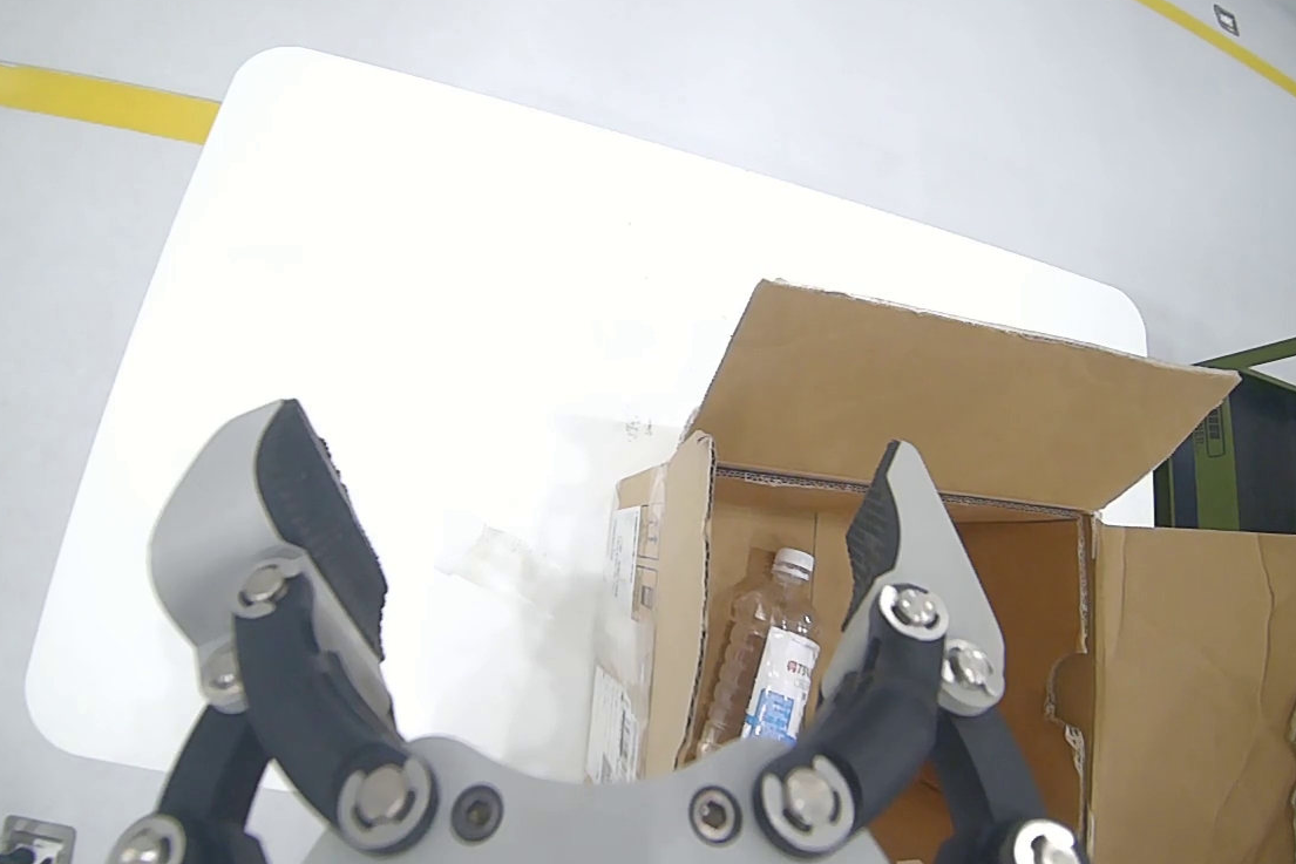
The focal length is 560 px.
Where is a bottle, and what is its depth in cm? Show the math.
Position in the image: (759, 695)
Edges: (726, 648), (811, 669)
Size in the image = √((811 - 726)² + (669 - 648)²) = 88 px
Actual size ≈ 6.4 cm
Distance from the camera = focal length · actual size / size in the image = 560 · 6.4 / 88 = 40.7 cm
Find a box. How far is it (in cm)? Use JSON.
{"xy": [1155, 703], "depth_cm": 33.4}
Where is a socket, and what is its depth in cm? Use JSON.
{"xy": [51, 841], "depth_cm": 80.0}
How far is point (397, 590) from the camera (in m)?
0.424
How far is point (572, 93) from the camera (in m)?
1.252
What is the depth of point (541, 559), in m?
0.450
